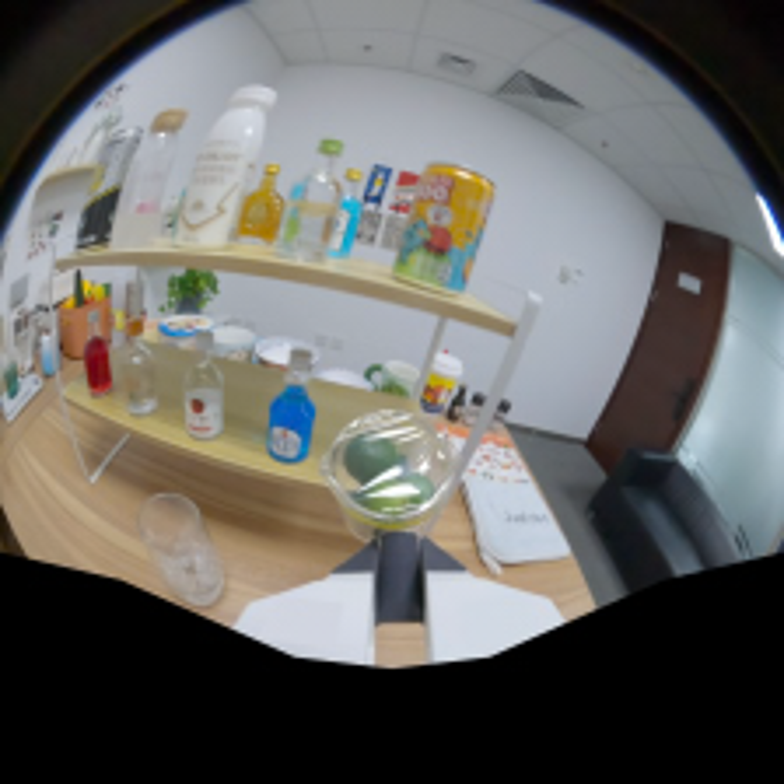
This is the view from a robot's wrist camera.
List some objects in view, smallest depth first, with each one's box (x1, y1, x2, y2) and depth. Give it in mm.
- clear glass bottle: [294, 140, 343, 262], 169 mm
- yellow beverage can: [392, 164, 494, 294], 172 mm
- clear glass bottle: [276, 182, 304, 259], 172 mm
- clear glass bottle: [122, 318, 158, 416], 211 mm
- clear drinking glass: [136, 494, 224, 606], 218 mm
- clear glass bottle: [182, 332, 224, 441], 220 mm
- clear glass bottle: [266, 350, 315, 462], 234 mm
- clear glass bottle: [238, 164, 284, 245], 243 mm
- clear glass bottle: [329, 168, 364, 259], 269 mm
- clear glass bottle: [490, 399, 511, 434], 745 mm
- clear glass bottle: [462, 392, 486, 427], 746 mm

